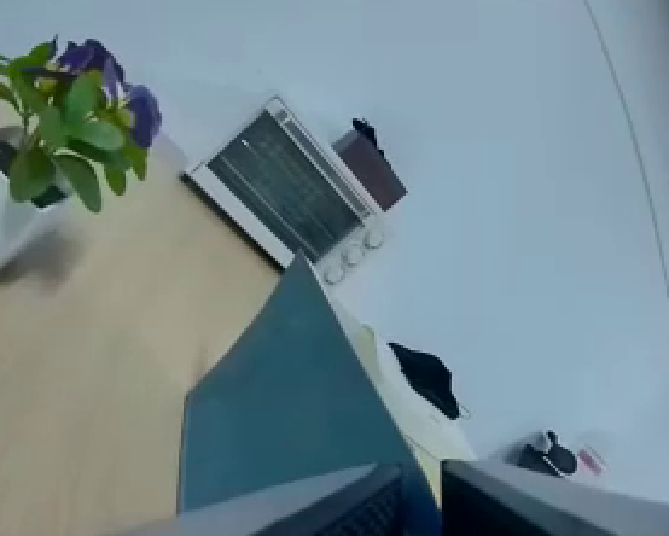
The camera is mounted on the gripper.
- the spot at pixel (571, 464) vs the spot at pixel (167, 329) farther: the spot at pixel (571, 464)
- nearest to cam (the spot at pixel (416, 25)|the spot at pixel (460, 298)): the spot at pixel (416, 25)
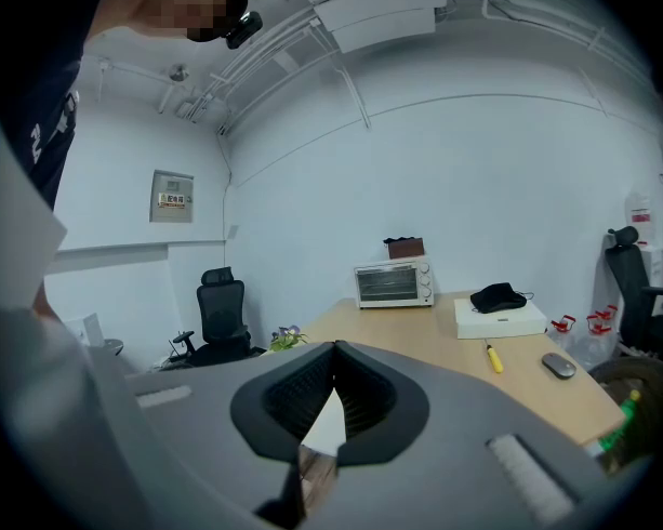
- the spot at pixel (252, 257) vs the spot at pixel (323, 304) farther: the spot at pixel (252, 257)
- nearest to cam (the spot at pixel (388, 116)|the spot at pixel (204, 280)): the spot at pixel (388, 116)
